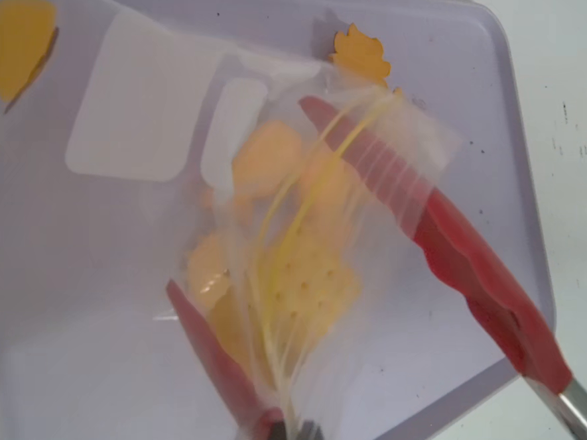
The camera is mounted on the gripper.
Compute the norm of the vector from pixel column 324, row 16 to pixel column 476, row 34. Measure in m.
0.169 meters
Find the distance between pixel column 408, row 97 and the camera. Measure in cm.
31.4 centimeters
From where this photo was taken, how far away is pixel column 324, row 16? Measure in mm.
275 millimeters
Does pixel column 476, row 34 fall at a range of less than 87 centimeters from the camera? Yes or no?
yes
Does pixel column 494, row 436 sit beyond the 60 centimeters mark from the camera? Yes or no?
no
